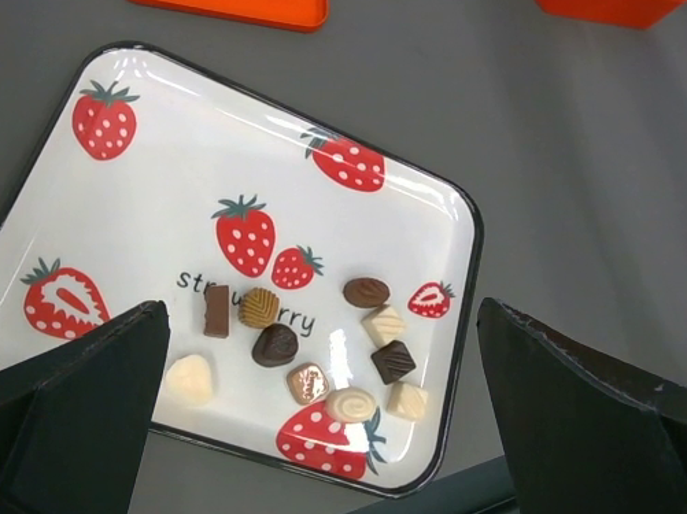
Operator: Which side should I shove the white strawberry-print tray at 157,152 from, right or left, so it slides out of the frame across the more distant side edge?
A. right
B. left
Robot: B
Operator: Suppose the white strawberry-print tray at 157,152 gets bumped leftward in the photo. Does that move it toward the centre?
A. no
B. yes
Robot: A
